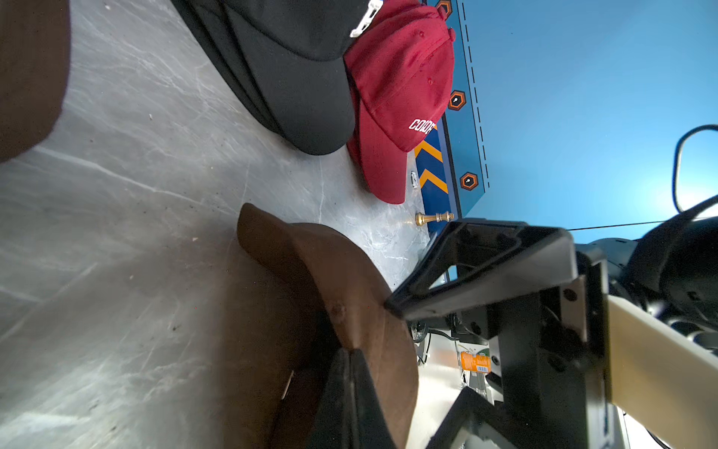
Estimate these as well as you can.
In three-dimensional space, how far apart are the red COLORADO cap at 400,77 and the black cap at 288,58? Reply in plain English.

A straight line from the red COLORADO cap at 400,77 to the black cap at 288,58 would be 14.9 cm long.

In three-dimensional space, how far apart are the spot at 222,208 and the spot at 616,160? Reply in plain English.

A straight line from the spot at 222,208 to the spot at 616,160 would be 75.8 cm long.

In three-dimensional space, how far apart are the spot at 320,79 and the spot at 175,135? Reply in plain English.

A straight line from the spot at 320,79 to the spot at 175,135 would be 12.9 cm long.

In three-dimensional space, how far apart are the spot at 362,417 and the spot at 302,56? Reply in plain English.

A straight line from the spot at 362,417 to the spot at 302,56 would be 22.2 cm long.

